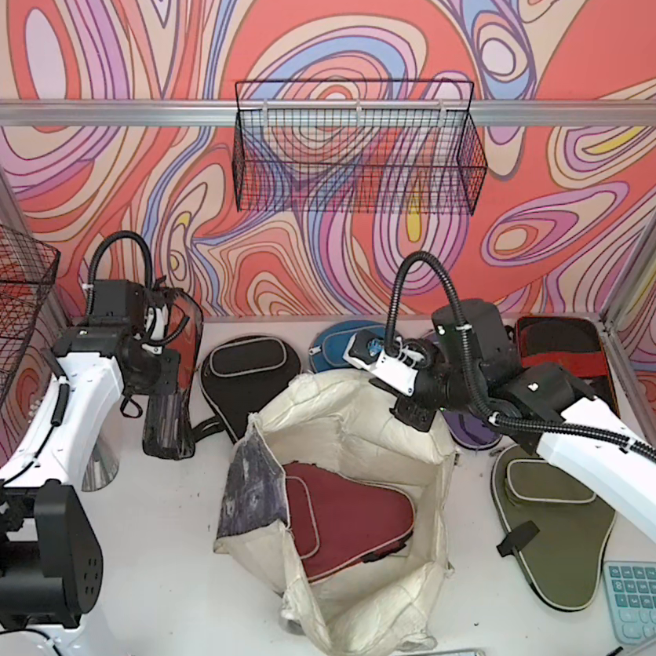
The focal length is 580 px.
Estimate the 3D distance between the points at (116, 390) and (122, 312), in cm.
12.0
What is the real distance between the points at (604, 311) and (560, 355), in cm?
23.3
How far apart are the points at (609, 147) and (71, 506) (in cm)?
99.8
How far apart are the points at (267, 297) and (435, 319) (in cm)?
66.5
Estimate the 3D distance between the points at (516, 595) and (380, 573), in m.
0.207
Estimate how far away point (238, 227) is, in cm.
109.3
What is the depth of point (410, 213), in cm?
108.3
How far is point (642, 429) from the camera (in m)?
1.060
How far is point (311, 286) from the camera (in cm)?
121.0
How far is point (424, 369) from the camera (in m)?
0.671
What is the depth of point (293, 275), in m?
1.185
